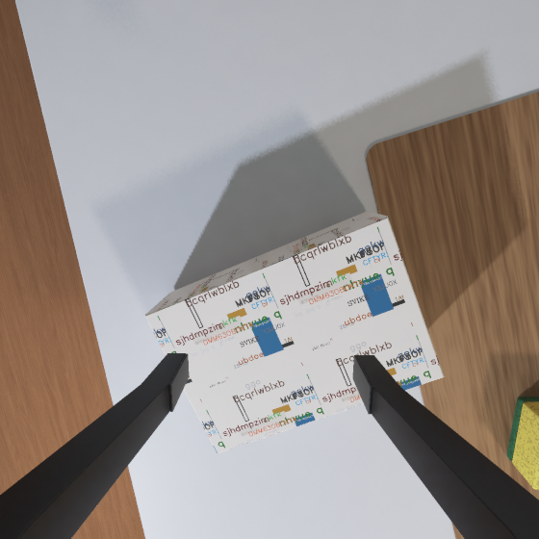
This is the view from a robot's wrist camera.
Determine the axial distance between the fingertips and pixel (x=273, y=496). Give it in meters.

0.141 meters.

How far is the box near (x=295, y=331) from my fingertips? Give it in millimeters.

87 millimeters.

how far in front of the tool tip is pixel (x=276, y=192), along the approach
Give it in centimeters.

13.5 centimeters.

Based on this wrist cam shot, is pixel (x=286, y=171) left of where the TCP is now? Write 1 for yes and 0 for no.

0

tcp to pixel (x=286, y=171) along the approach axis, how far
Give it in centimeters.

13.5 centimeters.

